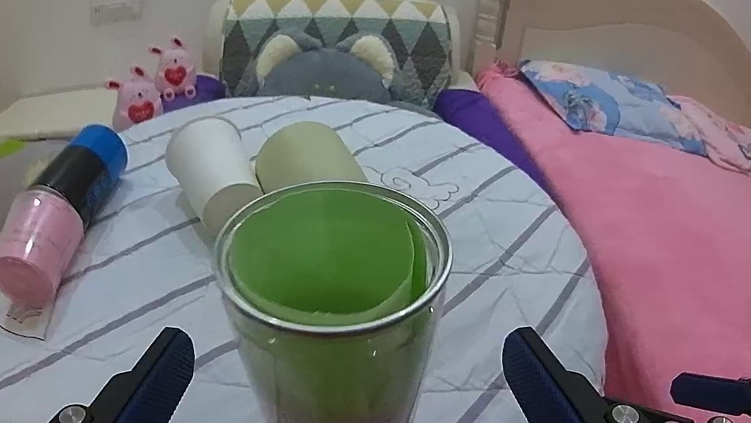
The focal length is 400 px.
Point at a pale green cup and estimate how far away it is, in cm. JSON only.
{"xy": [310, 163], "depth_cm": 27.5}
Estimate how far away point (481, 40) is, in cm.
116.8
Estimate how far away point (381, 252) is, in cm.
13.2
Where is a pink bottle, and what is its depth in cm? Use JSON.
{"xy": [37, 241], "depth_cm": 21.7}
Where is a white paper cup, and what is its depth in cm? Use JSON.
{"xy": [212, 176], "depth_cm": 28.8}
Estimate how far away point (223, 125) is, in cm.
32.6
